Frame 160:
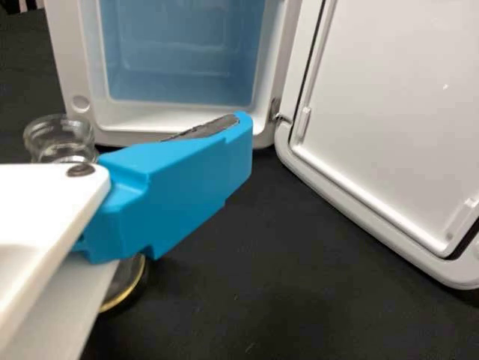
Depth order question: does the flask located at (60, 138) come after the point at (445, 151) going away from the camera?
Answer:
no
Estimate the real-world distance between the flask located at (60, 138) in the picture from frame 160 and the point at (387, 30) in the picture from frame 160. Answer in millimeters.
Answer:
About 263 mm apart.
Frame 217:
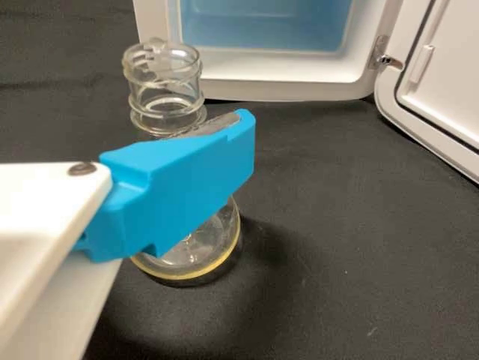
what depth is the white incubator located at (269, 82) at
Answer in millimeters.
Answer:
Maybe 360 mm.
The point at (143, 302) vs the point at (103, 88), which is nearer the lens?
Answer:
That's the point at (143, 302).
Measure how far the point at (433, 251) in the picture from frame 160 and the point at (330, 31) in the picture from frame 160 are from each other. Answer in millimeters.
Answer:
Looks like 223 mm.
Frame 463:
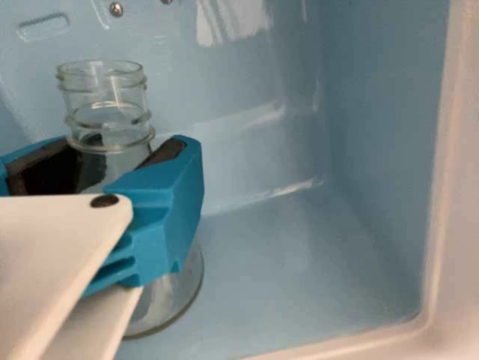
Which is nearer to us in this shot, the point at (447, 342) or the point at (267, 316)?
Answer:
The point at (447, 342) sits closer.
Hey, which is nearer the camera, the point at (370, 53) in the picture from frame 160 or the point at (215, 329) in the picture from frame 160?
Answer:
The point at (215, 329) in the picture from frame 160 sits closer.
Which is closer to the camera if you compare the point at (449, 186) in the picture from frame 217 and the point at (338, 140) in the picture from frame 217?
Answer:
Going with the point at (449, 186) in the picture from frame 217.
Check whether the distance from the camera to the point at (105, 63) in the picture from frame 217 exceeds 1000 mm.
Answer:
no
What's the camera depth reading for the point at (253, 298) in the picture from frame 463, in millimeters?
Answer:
Close to 186 mm.
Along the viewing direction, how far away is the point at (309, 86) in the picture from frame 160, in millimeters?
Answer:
Roughly 352 mm from the viewpoint.
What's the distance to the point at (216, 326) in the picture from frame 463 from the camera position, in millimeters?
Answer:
I'd estimate 180 mm.
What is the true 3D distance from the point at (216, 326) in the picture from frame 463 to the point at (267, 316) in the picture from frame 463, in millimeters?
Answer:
approx 28 mm
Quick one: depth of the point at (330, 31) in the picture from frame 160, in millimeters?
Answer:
About 320 mm.
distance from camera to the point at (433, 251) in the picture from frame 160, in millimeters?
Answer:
Its depth is about 281 mm.
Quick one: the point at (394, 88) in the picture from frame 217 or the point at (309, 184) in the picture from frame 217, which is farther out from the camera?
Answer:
Farther: the point at (394, 88) in the picture from frame 217
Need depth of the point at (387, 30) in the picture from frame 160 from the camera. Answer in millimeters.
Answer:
It's 274 mm away.
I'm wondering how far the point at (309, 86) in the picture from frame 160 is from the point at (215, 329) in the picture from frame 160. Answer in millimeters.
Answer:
257 mm or so.
